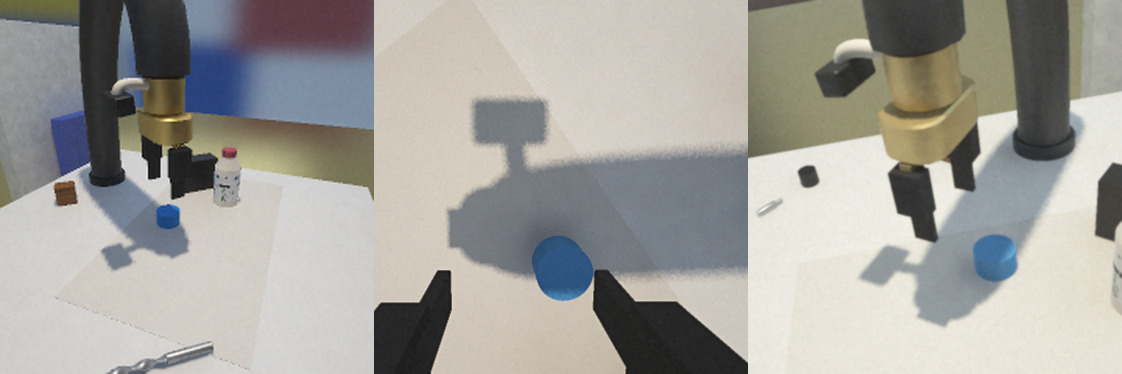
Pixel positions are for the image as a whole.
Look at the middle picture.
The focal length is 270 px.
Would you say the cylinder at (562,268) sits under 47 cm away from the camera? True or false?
True
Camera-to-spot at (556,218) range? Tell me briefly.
Roughly 23.9 cm from the viewpoint.
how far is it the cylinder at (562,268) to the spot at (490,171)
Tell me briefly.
They're about 9.7 cm apart.
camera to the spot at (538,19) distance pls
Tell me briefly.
21.5 cm.
